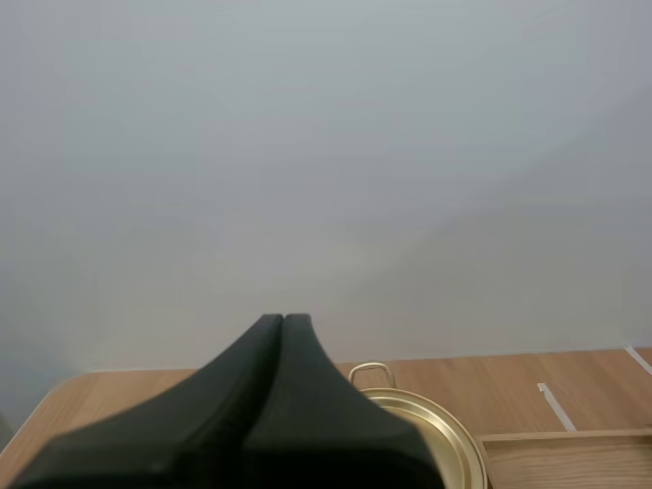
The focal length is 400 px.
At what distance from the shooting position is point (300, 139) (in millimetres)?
429

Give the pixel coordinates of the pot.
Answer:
[428, 433]

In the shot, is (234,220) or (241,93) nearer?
(241,93)

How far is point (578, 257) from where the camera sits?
1.682 feet

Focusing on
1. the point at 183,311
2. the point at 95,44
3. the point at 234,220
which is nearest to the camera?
the point at 95,44

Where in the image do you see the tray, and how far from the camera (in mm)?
[571,448], 433 mm

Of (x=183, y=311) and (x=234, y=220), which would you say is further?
(x=183, y=311)

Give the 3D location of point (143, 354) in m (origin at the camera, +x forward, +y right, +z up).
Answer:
(0.553, -0.267, -0.156)

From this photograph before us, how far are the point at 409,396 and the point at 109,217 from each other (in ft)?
1.299

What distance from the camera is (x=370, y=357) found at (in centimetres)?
57.3

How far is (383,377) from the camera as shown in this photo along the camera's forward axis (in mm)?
549

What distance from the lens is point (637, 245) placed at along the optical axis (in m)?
0.509

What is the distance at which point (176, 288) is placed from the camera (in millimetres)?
509

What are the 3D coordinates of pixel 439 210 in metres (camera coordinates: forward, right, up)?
(0.474, 0.127, 0.039)

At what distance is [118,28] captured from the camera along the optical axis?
37.3cm

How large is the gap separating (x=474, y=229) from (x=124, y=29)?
0.432 m

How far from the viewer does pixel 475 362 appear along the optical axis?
57.1cm

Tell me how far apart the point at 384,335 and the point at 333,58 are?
361 mm

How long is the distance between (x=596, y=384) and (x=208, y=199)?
1.827 ft
